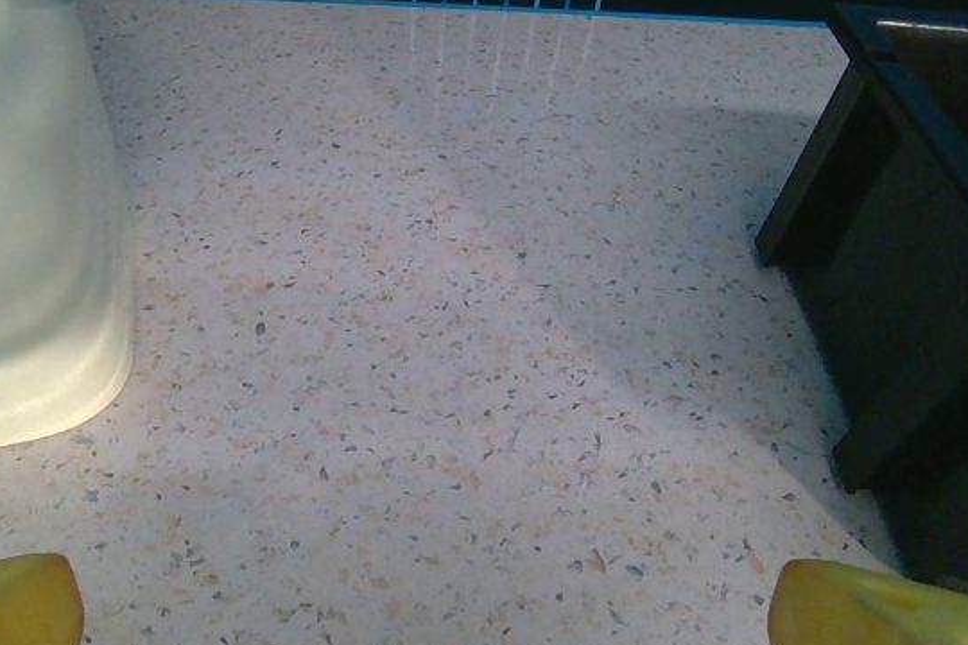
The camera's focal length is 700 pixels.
the black bin at pixel (897, 271) distance from fingertips	6.5 in
